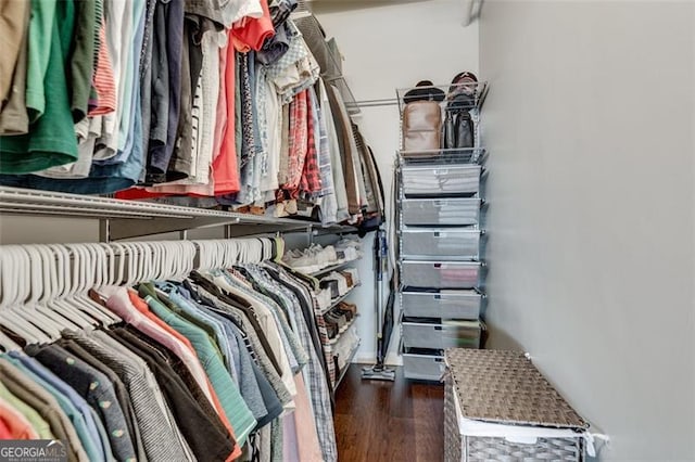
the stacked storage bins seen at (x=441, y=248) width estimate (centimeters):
44
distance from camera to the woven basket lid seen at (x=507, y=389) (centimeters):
126
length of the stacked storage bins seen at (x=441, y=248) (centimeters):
153
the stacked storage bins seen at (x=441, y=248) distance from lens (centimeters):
229
